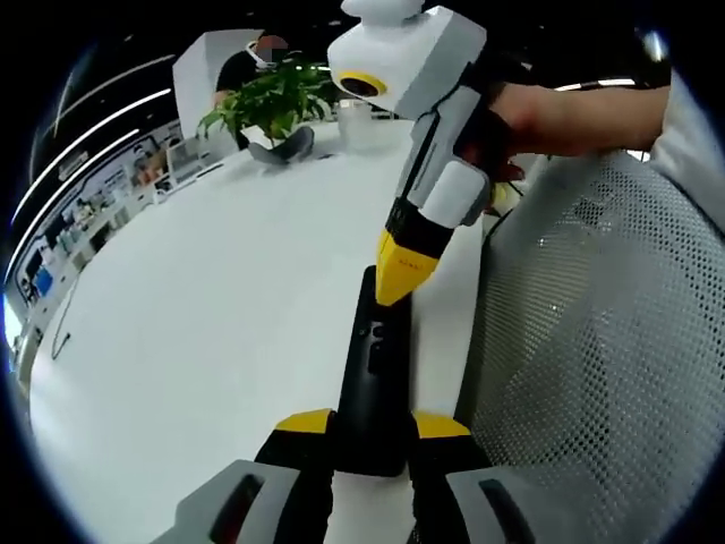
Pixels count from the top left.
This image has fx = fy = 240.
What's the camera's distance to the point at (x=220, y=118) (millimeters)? 396 mm
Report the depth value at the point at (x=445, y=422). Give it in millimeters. 90 mm
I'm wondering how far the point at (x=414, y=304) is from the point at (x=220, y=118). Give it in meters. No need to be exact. 0.67 m
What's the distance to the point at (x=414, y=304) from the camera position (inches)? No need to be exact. 7 in
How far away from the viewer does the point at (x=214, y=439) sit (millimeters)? 108 mm
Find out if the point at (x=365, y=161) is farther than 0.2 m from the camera Yes
